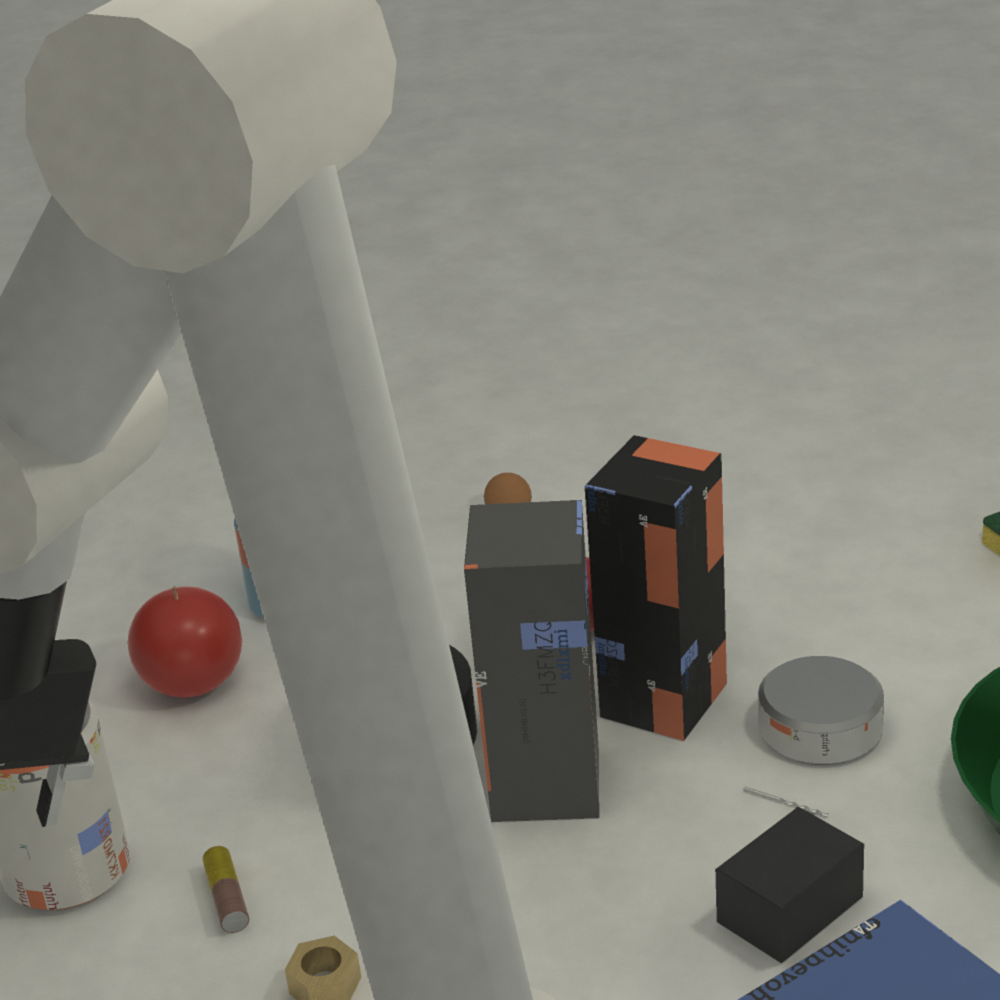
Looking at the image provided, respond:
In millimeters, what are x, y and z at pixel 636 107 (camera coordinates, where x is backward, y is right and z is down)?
(-2405, 170, -490)

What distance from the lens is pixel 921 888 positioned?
119.4cm

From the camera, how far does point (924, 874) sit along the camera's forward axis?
120.4cm

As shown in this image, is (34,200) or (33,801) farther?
(34,200)

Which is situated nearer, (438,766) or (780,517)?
(438,766)

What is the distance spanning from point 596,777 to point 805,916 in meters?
0.173

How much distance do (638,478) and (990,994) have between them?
1.338ft

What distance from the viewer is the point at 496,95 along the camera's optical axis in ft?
8.150

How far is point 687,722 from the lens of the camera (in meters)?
1.332

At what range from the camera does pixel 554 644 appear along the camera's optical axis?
1200 mm

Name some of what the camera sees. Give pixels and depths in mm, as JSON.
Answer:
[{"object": "can", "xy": [821, 710], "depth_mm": 1296}, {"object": "battery", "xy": [225, 889], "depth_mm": 1217}]

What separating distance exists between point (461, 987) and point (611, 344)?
1074mm

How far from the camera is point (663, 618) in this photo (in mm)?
1287

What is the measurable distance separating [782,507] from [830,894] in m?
0.483

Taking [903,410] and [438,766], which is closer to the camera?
[438,766]

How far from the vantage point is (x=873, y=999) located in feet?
3.339

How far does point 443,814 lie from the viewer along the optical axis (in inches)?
32.15

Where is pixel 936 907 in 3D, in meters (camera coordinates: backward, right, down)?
(-1.179, 0.267, 0.249)
